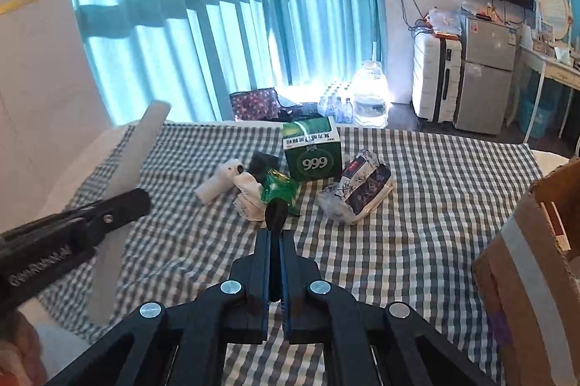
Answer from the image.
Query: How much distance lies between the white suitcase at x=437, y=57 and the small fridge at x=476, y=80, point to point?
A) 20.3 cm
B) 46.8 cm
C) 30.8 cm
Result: C) 30.8 cm
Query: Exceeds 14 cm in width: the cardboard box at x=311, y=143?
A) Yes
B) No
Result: B) No
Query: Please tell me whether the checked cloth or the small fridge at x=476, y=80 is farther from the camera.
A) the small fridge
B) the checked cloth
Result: A) the small fridge
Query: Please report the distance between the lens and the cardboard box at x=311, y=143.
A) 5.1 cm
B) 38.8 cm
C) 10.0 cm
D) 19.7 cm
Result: B) 38.8 cm
